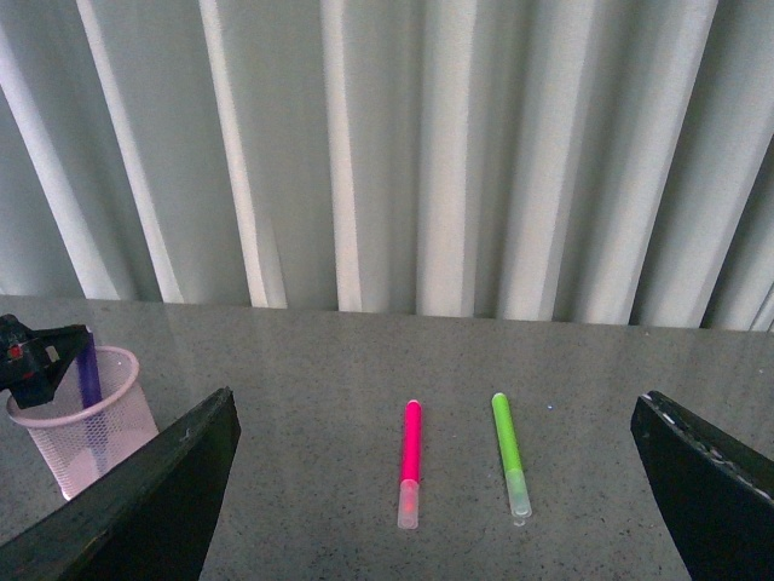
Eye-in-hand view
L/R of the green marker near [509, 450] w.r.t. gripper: right
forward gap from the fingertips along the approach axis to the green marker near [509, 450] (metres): 0.225
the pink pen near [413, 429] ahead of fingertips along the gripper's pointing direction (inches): 10.0
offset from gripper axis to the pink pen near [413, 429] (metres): right 0.015, then down 0.265
